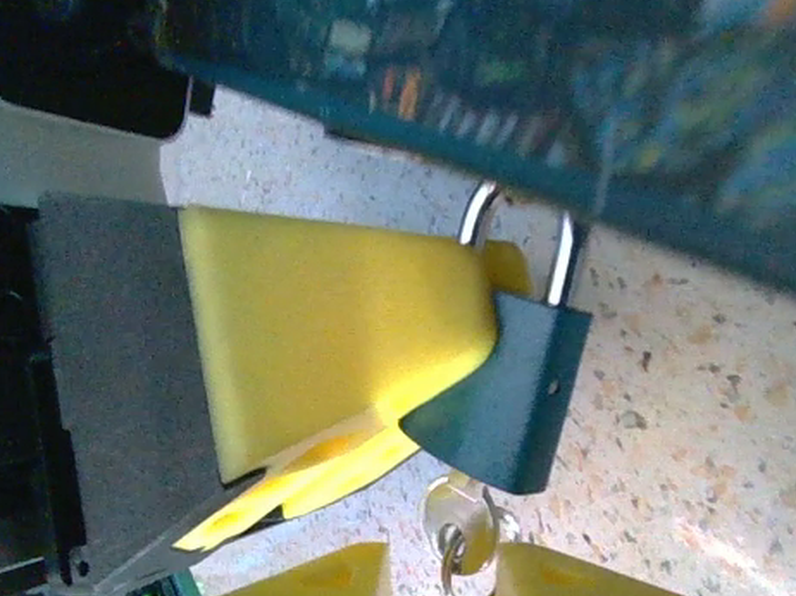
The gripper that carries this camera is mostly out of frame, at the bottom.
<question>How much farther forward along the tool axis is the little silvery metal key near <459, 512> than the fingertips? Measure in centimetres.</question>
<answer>6.2 cm.</answer>
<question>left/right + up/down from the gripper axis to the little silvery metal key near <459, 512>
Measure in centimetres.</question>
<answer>0.5 cm to the right, 4.4 cm down.</answer>
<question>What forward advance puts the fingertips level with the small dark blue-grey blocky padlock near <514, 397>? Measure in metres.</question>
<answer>0.013 m.</answer>
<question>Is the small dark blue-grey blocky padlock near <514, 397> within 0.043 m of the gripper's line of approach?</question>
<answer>Yes.</answer>
